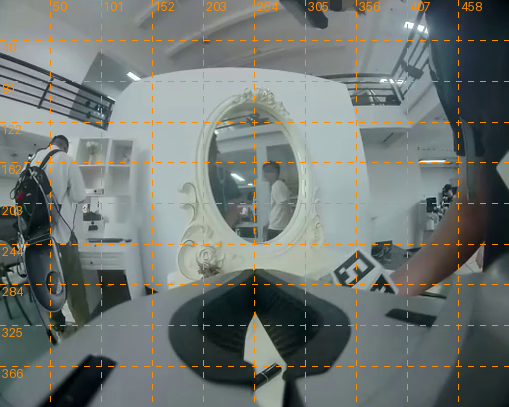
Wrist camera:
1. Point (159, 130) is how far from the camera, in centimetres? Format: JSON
{"answer_cm": 153.1}
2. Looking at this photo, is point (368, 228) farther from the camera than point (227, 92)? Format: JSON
{"answer": false}
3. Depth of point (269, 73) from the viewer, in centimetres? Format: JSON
{"answer_cm": 109.0}
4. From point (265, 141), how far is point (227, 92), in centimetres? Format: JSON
{"answer_cm": 98.0}
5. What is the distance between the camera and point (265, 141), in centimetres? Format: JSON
{"answer_cm": 74.4}
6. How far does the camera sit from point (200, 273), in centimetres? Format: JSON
{"answer_cm": 38.2}
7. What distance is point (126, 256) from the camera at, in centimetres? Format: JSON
{"answer_cm": 105.4}
